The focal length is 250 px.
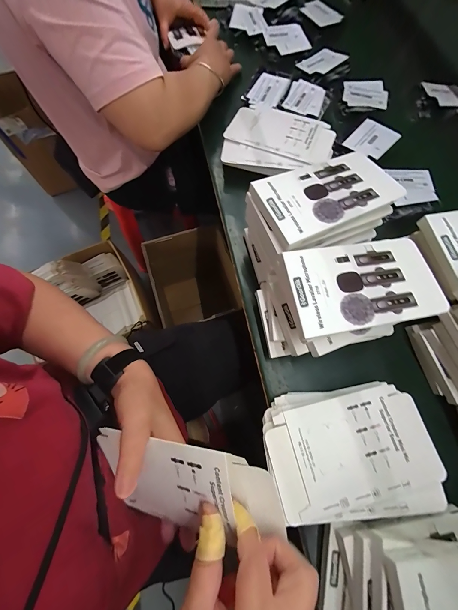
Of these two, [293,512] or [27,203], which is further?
[27,203]

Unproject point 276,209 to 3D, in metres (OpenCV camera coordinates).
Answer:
(0.058, -0.116, 0.305)

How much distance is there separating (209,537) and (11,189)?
1.972 meters

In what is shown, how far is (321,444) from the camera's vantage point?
308 mm

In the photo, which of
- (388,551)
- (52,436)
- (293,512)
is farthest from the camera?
(293,512)

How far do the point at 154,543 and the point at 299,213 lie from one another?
44.1cm

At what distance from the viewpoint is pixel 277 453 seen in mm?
309

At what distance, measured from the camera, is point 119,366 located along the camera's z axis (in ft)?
0.975

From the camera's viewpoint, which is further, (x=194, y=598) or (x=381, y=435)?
(x=381, y=435)

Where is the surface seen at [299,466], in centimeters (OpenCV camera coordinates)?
(8.4, 19.4, 30.1)

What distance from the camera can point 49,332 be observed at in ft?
0.991

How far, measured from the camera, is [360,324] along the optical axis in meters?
0.266

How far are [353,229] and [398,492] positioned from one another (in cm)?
32.2

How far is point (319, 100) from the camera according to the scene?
0.515 m

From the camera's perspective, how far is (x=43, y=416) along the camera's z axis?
8.55 inches

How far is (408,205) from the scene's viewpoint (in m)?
0.435

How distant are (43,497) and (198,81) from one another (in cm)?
60.6

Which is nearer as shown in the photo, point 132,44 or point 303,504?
point 303,504

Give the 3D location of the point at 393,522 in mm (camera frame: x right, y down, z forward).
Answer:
(192, 256, 295)

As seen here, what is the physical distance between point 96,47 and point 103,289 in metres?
0.838

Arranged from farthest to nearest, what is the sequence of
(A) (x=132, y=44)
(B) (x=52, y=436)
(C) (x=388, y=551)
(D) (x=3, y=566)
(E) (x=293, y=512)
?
(A) (x=132, y=44)
(E) (x=293, y=512)
(C) (x=388, y=551)
(B) (x=52, y=436)
(D) (x=3, y=566)

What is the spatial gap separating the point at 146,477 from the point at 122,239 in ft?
4.344

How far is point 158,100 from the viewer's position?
16.27 inches
